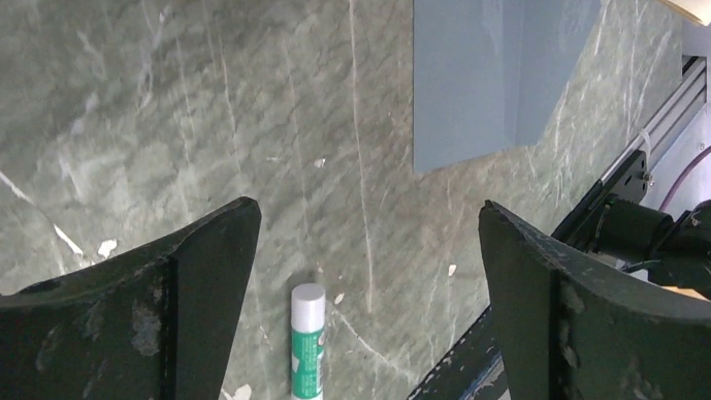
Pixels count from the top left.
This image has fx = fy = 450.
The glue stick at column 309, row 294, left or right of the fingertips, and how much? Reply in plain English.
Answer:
39 mm left, roughly.
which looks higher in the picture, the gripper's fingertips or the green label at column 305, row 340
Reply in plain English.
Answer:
The gripper's fingertips are higher in the picture.
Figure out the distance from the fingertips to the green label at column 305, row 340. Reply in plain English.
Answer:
About 149 mm from the green label at column 305, row 340.
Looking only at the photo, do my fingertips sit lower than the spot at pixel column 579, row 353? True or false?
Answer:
False.
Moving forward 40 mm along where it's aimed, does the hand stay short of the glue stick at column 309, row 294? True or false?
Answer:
false
